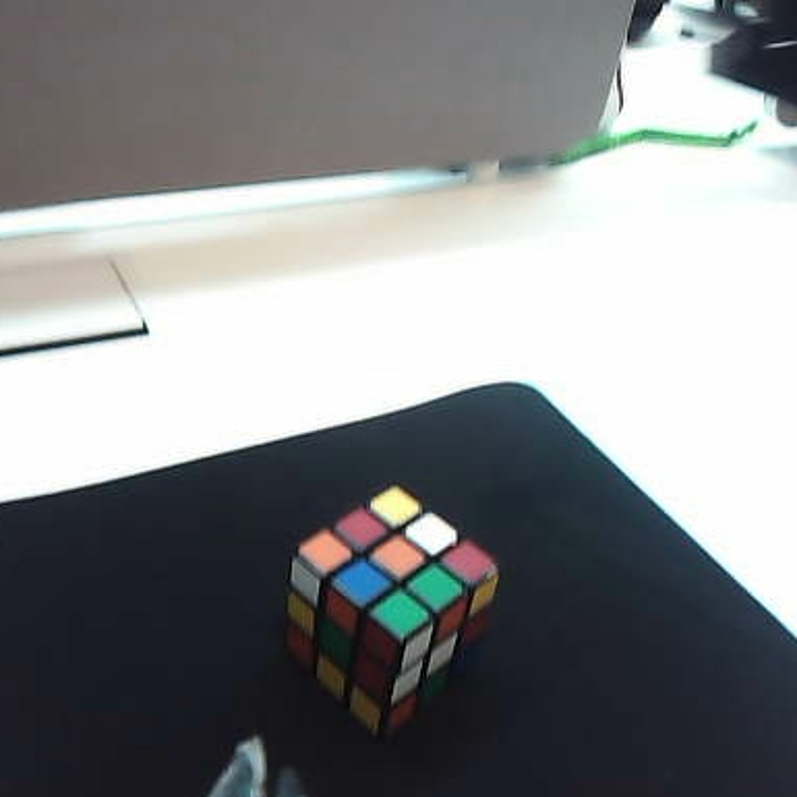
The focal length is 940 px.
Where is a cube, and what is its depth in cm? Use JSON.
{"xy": [390, 597], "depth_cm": 33.6}
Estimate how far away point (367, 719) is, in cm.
35.6
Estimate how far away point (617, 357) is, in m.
0.585
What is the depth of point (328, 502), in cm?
45.2
